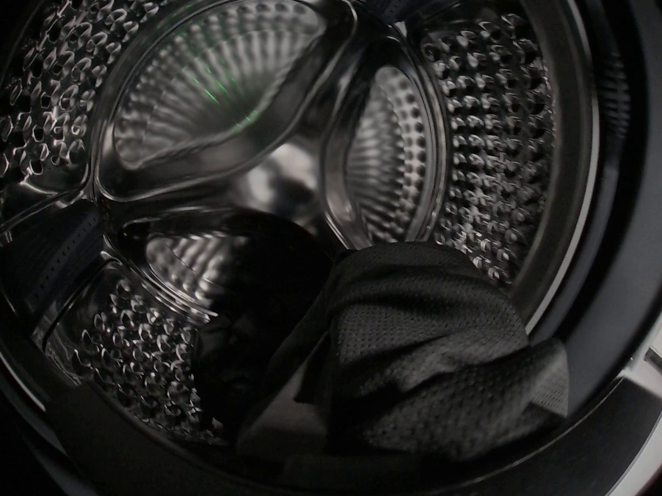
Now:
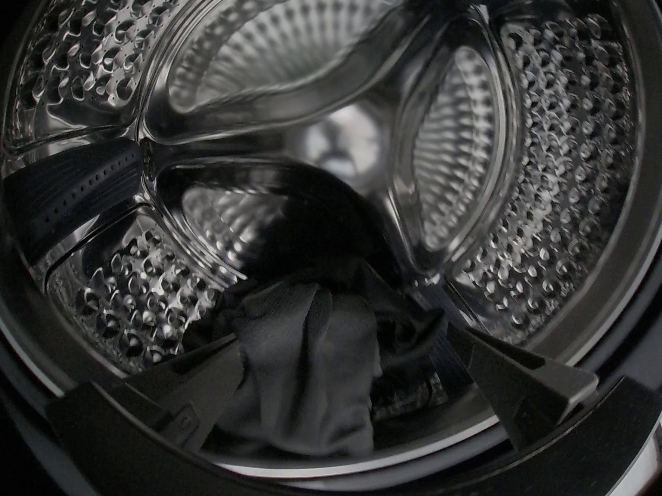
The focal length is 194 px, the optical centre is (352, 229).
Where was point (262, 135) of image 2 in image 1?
[206, 184]
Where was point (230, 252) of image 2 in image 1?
[197, 293]
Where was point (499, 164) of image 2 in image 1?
[434, 169]
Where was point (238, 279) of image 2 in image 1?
[210, 317]
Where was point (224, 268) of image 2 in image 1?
[195, 309]
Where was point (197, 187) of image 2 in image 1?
[157, 238]
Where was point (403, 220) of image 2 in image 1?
[347, 237]
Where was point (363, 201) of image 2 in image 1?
[308, 228]
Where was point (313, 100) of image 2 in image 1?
[247, 147]
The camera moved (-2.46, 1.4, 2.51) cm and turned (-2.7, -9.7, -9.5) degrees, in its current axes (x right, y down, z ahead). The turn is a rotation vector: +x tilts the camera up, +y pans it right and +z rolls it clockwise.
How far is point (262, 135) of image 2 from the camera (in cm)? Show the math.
Same point in image 1: (206, 184)
Lens distortion: too large to triangulate
Estimated depth: about 16.9 cm
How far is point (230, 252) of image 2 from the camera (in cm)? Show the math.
Same point in image 1: (197, 293)
Lens distortion: too large to triangulate
Estimated depth: about 24.0 cm
